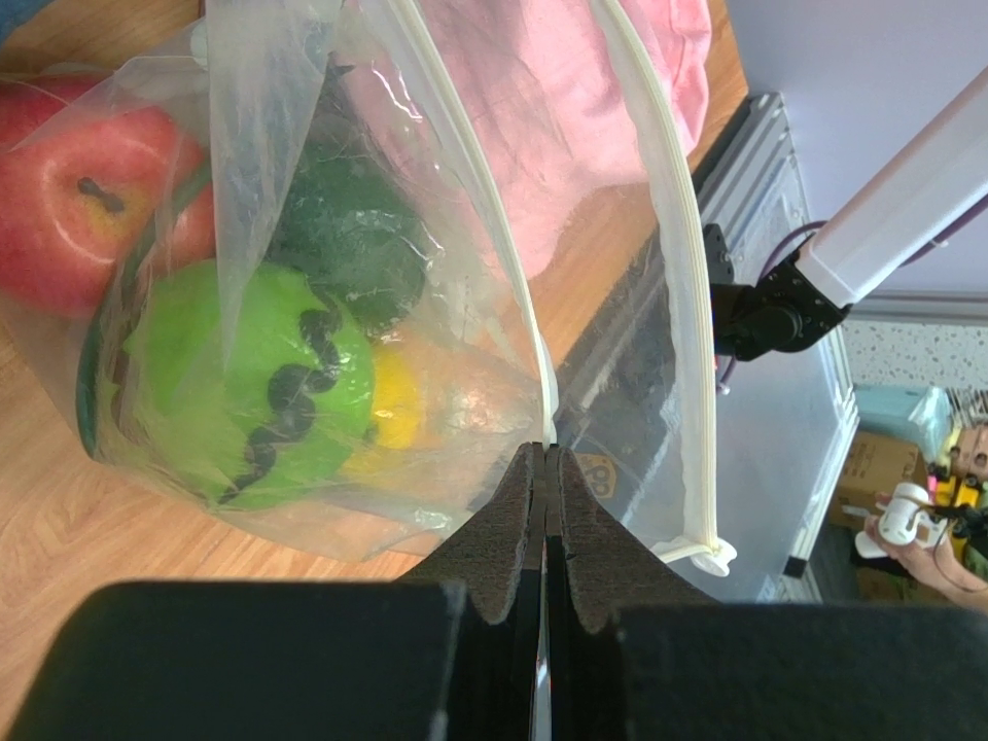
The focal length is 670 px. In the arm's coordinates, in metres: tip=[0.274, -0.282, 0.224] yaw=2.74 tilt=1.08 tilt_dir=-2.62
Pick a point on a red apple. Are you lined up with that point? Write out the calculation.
Red apple: pixel (48, 202)
Where the gripper would land if lowered straight down: (177, 386)
Offset right in the image ≈ -0.055 m
Offset up in the image ≈ 0.067 m
Image right, in the arm's axes = (cos(yaw), sin(yaw)) = (cos(2.74), sin(2.74)) = (-0.920, 0.391)
Image up, in the arm's axes = (-sin(yaw), cos(yaw)) = (-0.391, -0.920)
Move = offset right × image right + offset up × image up = -0.055 × (-0.920, 0.391) + 0.067 × (-0.391, -0.920) = (0.024, -0.083) m
Target = tip + move = (0.274, -0.282) + (0.024, -0.083) = (0.298, -0.365) m
Distance to move = √(0.024² + (-0.083)²) = 0.086 m
Lined up (within 0.02 m)? 0.086 ≥ 0.02, so no
